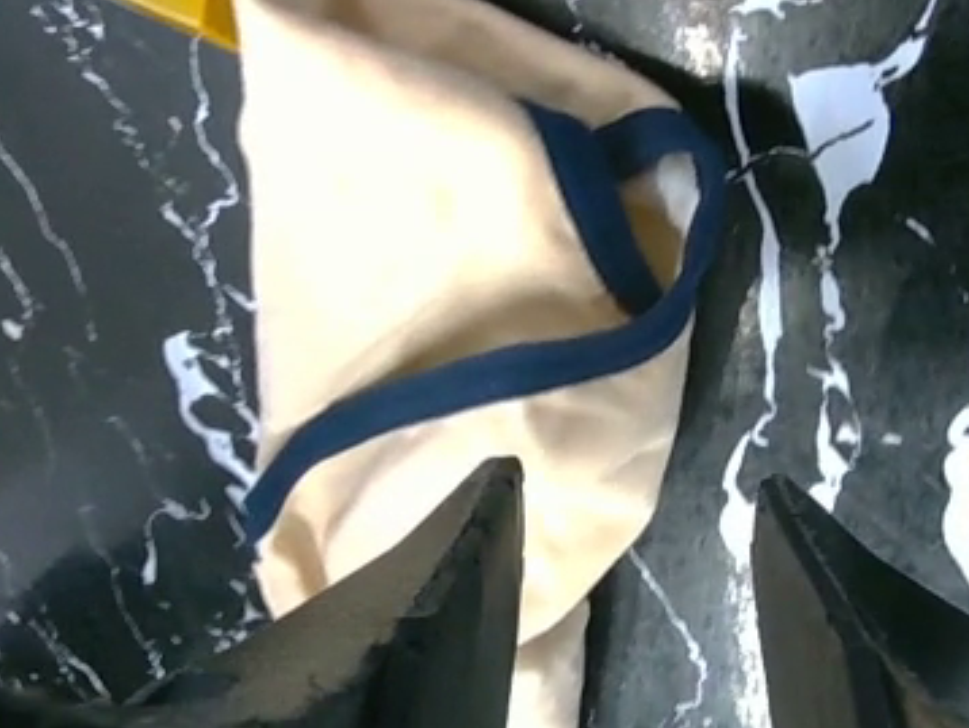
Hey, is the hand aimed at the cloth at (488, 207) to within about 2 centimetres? no
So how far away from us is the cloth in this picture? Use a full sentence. The z-distance from the camera to the cloth is 14.7 centimetres.
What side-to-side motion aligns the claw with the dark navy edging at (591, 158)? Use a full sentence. Relative to the jaws, the side-to-side position of the dark navy edging at (591, 158) is 0.5 centimetres left.
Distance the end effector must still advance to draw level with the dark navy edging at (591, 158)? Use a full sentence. Only counting the approach direction, the dark navy edging at (591, 158) is forward of the fingertip plane by 3.1 centimetres.
